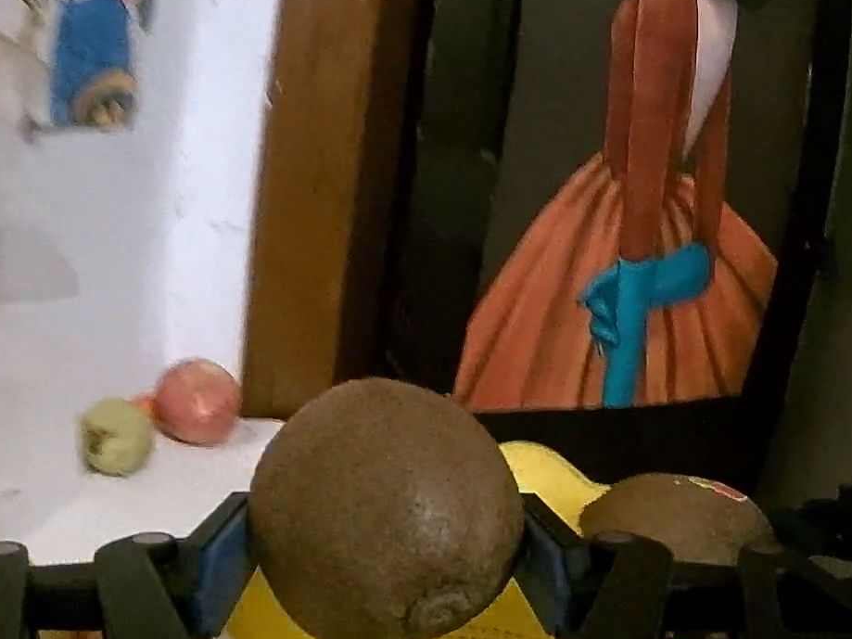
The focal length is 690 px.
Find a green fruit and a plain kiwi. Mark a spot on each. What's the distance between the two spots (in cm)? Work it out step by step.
Green fruit: pixel (116, 431), depth ≈ 43.2 cm
Plain kiwi: pixel (384, 502), depth ≈ 11.9 cm
Offset in the image plane ≈ 18.0 cm
Depth offset = 43.2 - 11.9 = 31.3 cm
Distance = √(offset in the image plane² + depth offset²) = √(18.0² + 31.3²) = 36.1 cm
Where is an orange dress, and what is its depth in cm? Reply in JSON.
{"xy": [631, 200], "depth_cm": 84.4}
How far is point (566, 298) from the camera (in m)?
0.854
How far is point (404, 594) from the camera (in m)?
0.112
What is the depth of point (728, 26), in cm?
82.1
